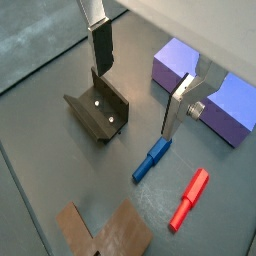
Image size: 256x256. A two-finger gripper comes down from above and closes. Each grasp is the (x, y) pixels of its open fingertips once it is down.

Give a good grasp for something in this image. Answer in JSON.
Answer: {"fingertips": [[177, 189], [199, 212]]}

